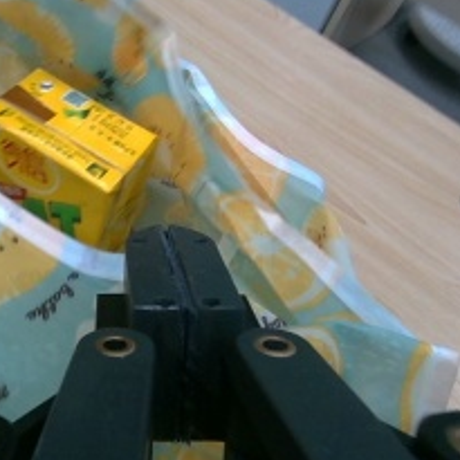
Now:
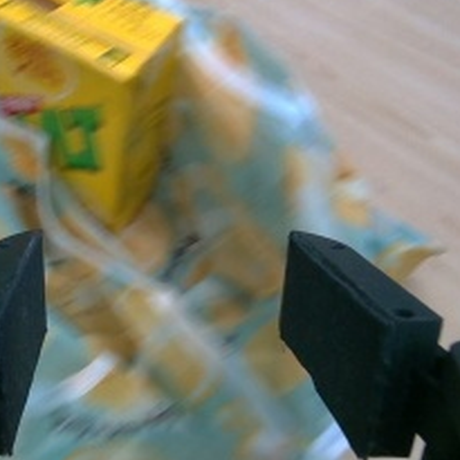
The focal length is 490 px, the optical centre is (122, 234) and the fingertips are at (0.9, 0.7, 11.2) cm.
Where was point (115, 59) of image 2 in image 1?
[98, 172]
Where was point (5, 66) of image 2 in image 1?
[0, 160]
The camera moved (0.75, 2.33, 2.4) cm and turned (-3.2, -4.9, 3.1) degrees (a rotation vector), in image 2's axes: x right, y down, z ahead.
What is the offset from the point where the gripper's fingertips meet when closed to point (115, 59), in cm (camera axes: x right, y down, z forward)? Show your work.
Same point in image 1: (98, 172)
Lens distortion: small
Without the rotation = (98, 172) rotated by (3.2, 4.9, -3.1) degrees = (136, 144)
Shift in y = 144 - 59 = 85 px
Pixels from centre = 144 - 234 = -90 px
Depth = (focal length * move down - pixels from centre * move ahead) / shift = (490 * 2.33 - (-90) * 2.4) / 85 = (1141.7 - (-216)) / 85 = 1357.7 / 85 = 16.0 cm
Right of the camera = (x - centre x) * depth / focal length = (115 - 122) * 16.0 / 490 = -0.2 cm
Down from the camera = (y - centre y) * depth / focal length = (59 - 234) * 16.0 / 490 = -5.7 cm
From the fingertips = (right, down, depth) - fingertips = (-0.2, -5.7, 16.0) - (0.9, 0.7, 11.2) = (-1.1, -6.4, 4.8) cm
Between the fingers? no
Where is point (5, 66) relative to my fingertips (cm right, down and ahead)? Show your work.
Same point in image 1: (0, 160)
Lens distortion: small
Without the rotation = (0, 160) rotated by (3.2, 4.9, -3.1) degrees = (38, 139)
Shift in y = 139 - 66 = 73 px
Pixels from centre = 139 - 234 = -95 px
Depth = (focal length * move down - pixels from centre * move ahead) / shift = (490 * 2.33 - (-95) * 2.4) / 73 = (1141.7 - (-228)) / 73 = 1369.7 / 73 = 18.8 cm
Right of the camera = (x - centre x) * depth / focal length = (5 - 122) * 18.8 / 490 = -4.5 cm
Down from the camera = (y - centre y) * depth / focal length = (66 - 234) * 18.8 / 490 = -6.4 cm
From the fingertips = (right, down, depth) - fingertips = (-4.5, -6.4, 18.8) - (0.9, 0.7, 11.2) = (-5.4, -7.1, 7.6) cm
Between the fingers? no
